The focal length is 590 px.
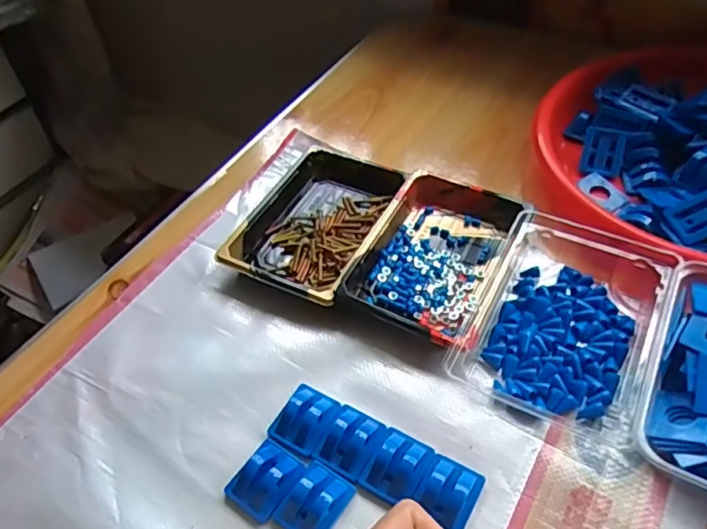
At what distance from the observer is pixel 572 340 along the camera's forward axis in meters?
0.426

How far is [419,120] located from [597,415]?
36.6cm

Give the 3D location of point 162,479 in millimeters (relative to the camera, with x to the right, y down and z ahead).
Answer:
(-125, 140, 373)

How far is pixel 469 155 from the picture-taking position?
59.4cm

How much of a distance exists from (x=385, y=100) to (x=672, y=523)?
478mm

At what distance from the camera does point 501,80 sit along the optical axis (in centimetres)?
67.8

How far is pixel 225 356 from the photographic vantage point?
43.6 cm

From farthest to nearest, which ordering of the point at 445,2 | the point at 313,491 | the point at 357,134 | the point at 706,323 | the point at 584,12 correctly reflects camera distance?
the point at 445,2
the point at 584,12
the point at 357,134
the point at 706,323
the point at 313,491

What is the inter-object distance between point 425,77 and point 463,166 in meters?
0.163

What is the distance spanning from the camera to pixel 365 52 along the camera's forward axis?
2.340 feet

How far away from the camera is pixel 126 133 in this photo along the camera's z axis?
1220 millimetres

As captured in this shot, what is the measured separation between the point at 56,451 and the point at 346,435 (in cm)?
19.7

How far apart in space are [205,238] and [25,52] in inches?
29.93

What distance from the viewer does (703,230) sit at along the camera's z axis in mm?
468

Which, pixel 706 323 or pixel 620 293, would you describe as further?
pixel 620 293

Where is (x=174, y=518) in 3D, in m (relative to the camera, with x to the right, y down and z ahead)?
(-0.112, 0.158, 0.356)

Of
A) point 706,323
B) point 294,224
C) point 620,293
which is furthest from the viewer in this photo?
point 294,224

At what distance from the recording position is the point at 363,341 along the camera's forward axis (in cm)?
44.4

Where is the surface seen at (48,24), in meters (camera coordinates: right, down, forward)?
(-0.547, -0.429, 1.033)

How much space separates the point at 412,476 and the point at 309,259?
20.3 cm

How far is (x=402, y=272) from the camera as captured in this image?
0.474 meters

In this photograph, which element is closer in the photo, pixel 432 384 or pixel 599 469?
pixel 599 469

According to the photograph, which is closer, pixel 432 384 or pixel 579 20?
pixel 432 384
